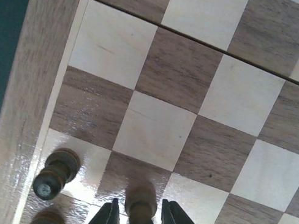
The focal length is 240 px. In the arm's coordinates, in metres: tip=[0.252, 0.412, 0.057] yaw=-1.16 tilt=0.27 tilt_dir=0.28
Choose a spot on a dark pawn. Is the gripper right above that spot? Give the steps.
Dark pawn: at (141, 210)
Where the gripper would land: (140, 213)
Gap right in the image ≈ 0.001 m
Gap up in the image ≈ -0.001 m
Image right, in the arm's axes = (cos(yaw), sin(yaw)) = (cos(-1.16), sin(-1.16)) = (0.399, -0.917)
Image up, in the arm's axes = (-sin(yaw), cos(yaw)) = (0.917, 0.399)
Move = gap right × image right + gap up × image up = 0.001 × (0.399, -0.917) + (-0.001) × (0.917, 0.399) = (-0.001, -0.001) m
Goal = tip + move = (0.252, 0.412) + (-0.001, -0.001) = (0.251, 0.411) m
Distance to move = √((-0.001)² + (-0.001)²) = 0.001 m
Lined up (within 0.02 m)? 0.001 < 0.02, so yes
